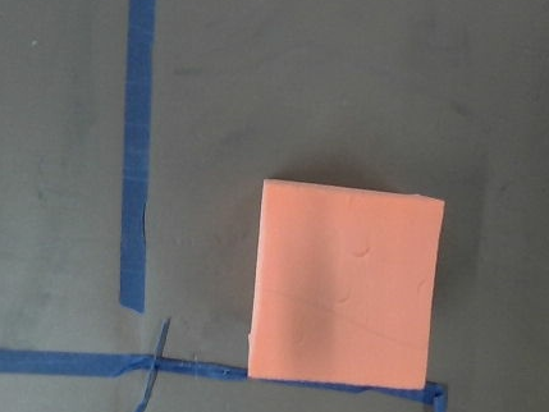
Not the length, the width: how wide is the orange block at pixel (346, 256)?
Looks like 57 mm.
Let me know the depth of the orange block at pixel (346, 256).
Maybe 189 mm.
